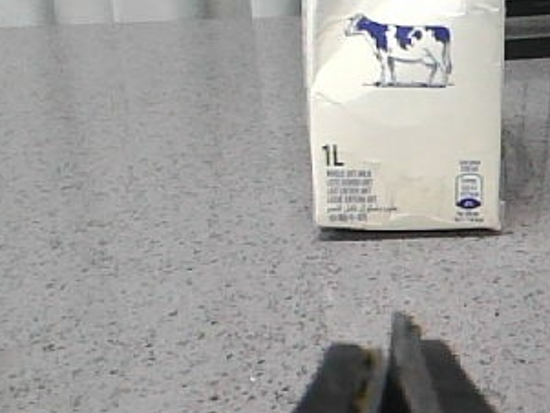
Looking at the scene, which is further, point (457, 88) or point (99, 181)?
point (99, 181)

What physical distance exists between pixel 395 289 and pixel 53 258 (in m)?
0.141

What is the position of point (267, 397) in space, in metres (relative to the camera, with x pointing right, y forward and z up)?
(-0.002, 0.269, -0.057)

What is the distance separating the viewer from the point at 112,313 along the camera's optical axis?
32.7cm

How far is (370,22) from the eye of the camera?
1.057ft

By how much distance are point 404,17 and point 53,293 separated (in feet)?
0.540

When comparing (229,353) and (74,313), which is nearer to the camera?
(229,353)

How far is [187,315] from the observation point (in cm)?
32.0

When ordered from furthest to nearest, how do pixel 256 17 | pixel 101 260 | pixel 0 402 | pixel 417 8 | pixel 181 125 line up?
1. pixel 256 17
2. pixel 181 125
3. pixel 101 260
4. pixel 417 8
5. pixel 0 402

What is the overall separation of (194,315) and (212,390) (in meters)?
0.047

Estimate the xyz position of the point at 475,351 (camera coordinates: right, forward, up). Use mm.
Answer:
(63, 278, -46)

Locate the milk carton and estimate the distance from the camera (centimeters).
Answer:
[404,15], 31.8 centimeters

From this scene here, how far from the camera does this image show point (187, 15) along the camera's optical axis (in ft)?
2.574

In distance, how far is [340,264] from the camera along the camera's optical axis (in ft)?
1.120

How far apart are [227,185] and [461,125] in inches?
5.33

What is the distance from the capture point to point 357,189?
347mm

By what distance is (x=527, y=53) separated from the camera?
0.590 metres

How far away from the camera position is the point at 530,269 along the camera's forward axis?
322mm
